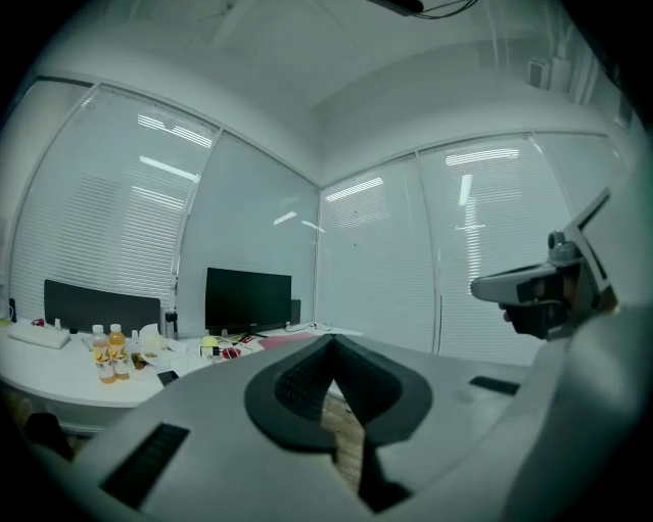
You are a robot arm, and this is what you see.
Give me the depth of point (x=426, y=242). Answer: 1071 mm
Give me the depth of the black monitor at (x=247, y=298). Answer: 958 mm
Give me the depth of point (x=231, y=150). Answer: 1032 mm
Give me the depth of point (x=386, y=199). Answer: 1321 mm
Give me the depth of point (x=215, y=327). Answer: 774 mm
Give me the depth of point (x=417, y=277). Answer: 1082 mm
